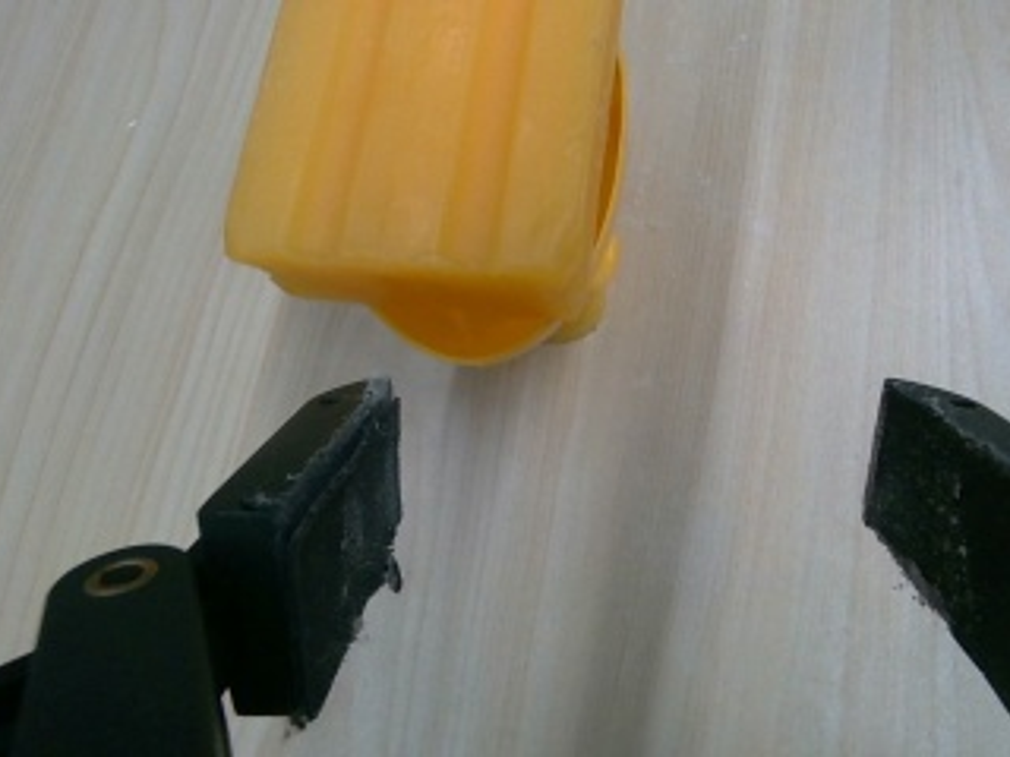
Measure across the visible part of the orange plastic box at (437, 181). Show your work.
Real size ≈ 7.9 cm
Edges: (238, 181), (617, 181)
Size in pixels = 617 - 238 = 379 px
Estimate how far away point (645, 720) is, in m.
0.181
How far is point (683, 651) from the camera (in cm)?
18.4
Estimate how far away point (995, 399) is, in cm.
19.0
